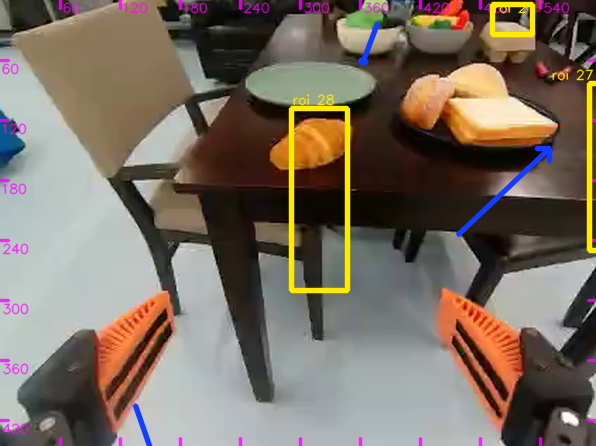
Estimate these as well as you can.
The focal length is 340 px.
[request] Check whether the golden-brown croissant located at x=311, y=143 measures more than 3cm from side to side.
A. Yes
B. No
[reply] A
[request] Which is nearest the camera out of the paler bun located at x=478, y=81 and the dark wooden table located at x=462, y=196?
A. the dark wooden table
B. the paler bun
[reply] A
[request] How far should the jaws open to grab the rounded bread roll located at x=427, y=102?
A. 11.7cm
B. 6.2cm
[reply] B
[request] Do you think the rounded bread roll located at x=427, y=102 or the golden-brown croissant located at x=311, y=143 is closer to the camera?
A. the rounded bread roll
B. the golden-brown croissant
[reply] B
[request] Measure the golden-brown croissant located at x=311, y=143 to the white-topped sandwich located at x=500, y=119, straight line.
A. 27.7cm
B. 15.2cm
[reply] A
